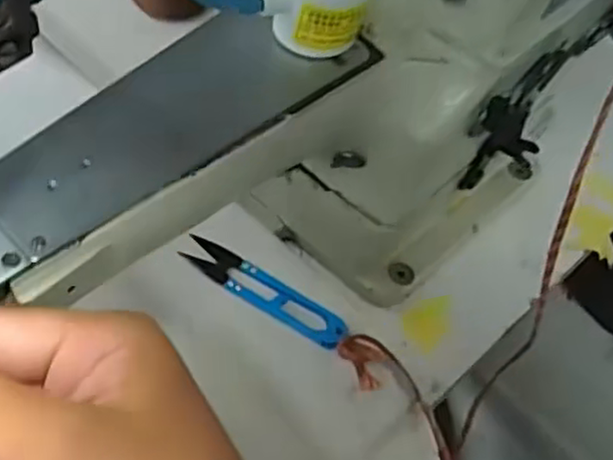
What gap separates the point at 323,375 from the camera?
35.6 centimetres

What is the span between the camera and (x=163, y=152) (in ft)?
0.842

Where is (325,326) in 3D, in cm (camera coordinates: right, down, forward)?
(0.8, 5.2, 37.2)

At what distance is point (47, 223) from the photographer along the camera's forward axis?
23.0 cm

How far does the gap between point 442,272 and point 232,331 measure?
0.149 metres

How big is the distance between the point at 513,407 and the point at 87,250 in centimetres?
49.1

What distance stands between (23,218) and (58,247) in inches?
0.67

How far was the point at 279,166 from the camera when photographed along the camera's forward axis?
306 mm

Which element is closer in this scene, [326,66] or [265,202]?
[326,66]

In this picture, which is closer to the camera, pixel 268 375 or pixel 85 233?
pixel 85 233

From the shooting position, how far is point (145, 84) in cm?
28.9

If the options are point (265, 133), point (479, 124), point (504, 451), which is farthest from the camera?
point (504, 451)

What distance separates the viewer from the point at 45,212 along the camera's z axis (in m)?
0.232

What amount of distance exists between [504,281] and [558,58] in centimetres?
14.7

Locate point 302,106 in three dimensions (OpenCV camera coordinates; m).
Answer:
(-0.003, -0.048, 0.285)

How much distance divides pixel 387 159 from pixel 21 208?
0.597 feet

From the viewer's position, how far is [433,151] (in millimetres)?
347

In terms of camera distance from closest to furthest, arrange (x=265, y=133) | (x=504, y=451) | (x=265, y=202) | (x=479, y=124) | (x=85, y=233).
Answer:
(x=85, y=233) → (x=265, y=133) → (x=479, y=124) → (x=265, y=202) → (x=504, y=451)

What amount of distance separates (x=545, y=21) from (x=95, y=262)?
0.220 meters

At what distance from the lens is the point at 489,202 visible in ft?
1.529

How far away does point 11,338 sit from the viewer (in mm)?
196

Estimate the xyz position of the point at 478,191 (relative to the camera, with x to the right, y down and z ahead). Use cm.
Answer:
(10.3, -2.2, 46.8)

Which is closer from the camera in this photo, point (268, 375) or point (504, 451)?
point (268, 375)
